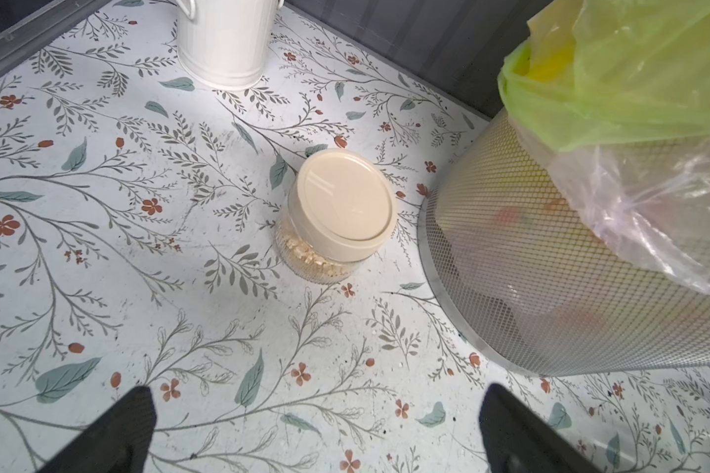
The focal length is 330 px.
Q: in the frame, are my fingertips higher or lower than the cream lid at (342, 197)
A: lower
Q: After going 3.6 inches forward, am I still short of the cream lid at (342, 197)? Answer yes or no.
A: yes
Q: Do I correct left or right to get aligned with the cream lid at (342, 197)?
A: right
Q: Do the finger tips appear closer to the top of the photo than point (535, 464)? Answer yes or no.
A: yes
